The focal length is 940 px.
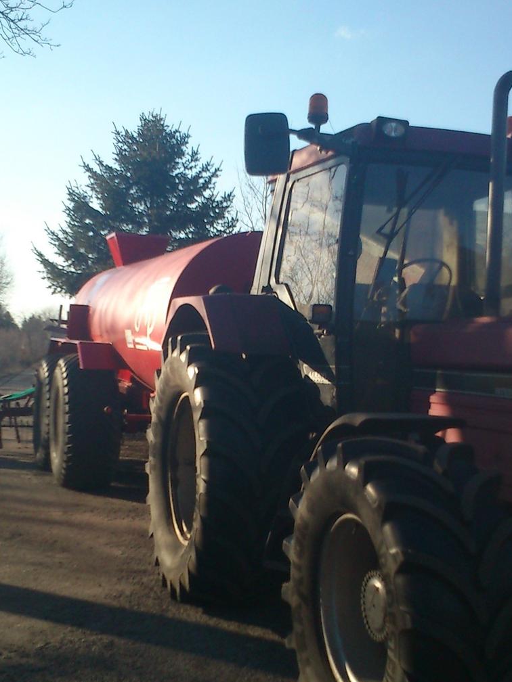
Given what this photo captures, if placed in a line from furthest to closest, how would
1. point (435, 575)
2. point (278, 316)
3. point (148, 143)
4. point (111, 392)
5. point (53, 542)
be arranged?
point (148, 143) → point (111, 392) → point (53, 542) → point (278, 316) → point (435, 575)

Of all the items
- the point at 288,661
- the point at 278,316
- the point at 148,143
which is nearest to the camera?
the point at 288,661

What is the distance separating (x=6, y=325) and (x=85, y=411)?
176ft

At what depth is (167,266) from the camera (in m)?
8.55

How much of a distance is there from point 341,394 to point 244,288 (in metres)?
3.38

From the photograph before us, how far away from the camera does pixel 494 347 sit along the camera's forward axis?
4007 millimetres

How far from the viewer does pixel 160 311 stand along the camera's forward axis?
791 cm

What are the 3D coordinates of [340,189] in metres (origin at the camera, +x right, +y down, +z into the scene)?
(0.44, -0.79, 4.99)

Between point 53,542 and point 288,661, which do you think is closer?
point 288,661

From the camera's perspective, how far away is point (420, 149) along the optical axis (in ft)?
16.2

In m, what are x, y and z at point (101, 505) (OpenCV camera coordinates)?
(-1.48, 1.57, 8.82)

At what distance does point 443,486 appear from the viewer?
3.23 m

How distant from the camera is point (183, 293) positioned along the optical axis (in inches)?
308

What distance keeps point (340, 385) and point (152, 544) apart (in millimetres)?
2983

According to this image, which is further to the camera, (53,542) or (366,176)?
(53,542)

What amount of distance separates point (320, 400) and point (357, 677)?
1754mm

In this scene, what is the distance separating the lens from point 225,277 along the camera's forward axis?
7.96 metres

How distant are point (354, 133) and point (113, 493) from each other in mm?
5686

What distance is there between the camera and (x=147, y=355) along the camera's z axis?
27.3 feet

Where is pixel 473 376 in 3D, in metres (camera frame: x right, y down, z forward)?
(0.95, 0.16, 4.13)

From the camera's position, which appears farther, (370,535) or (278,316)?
(278,316)

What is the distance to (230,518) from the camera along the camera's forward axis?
4.97 meters

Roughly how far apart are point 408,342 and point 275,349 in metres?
0.98
